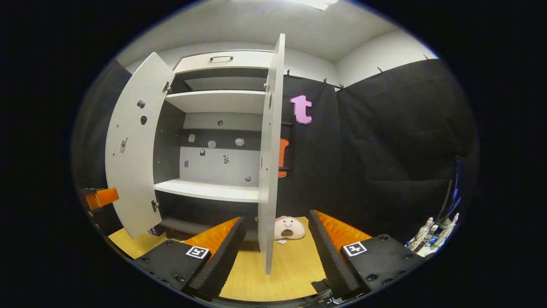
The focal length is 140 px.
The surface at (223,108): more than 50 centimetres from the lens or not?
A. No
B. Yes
B
